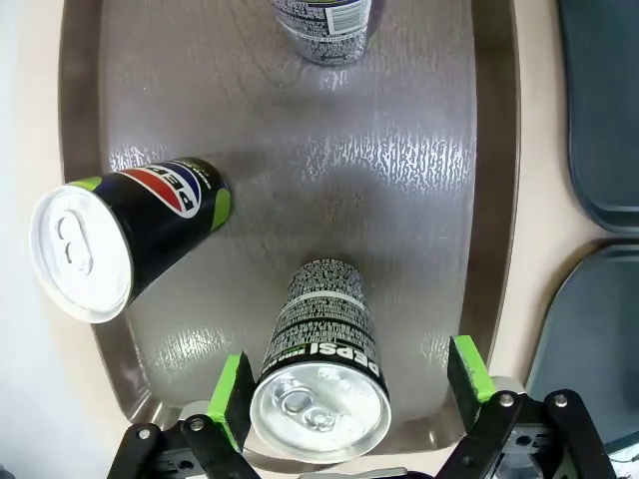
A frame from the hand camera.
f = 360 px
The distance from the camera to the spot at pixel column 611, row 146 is twenty centimetres.
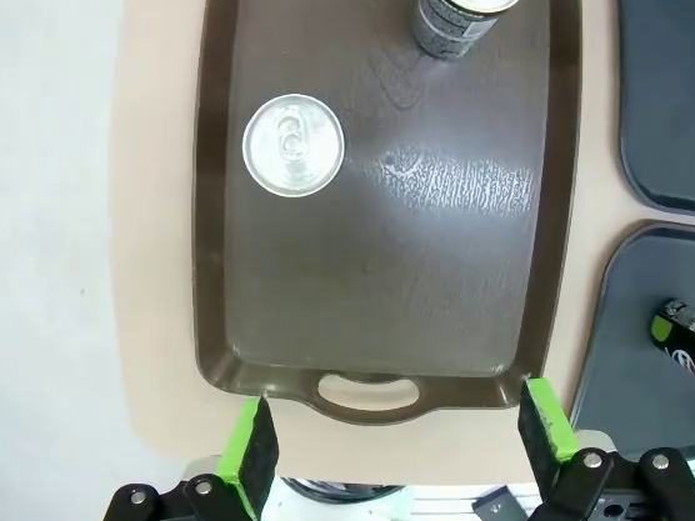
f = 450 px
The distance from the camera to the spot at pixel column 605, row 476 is eight centimetres.
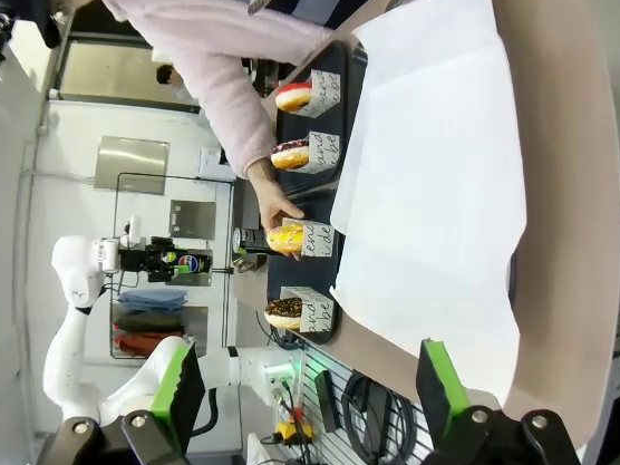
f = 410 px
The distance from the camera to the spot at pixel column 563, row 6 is twenty-six centimetres.
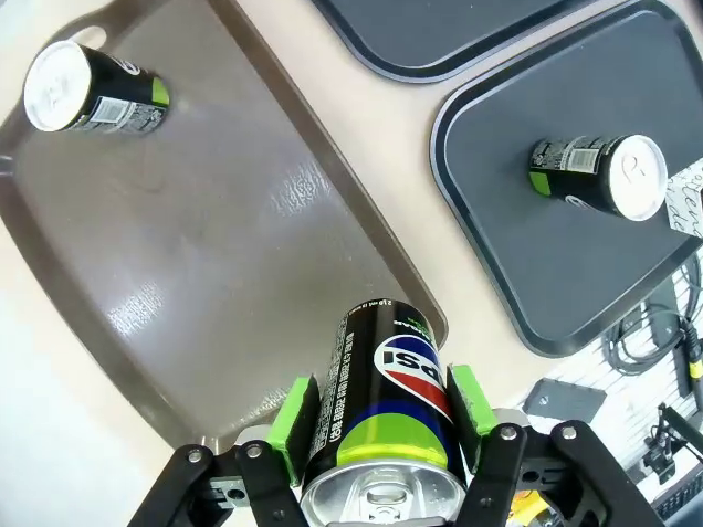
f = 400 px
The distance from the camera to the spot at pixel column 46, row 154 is twenty-eight centimetres.
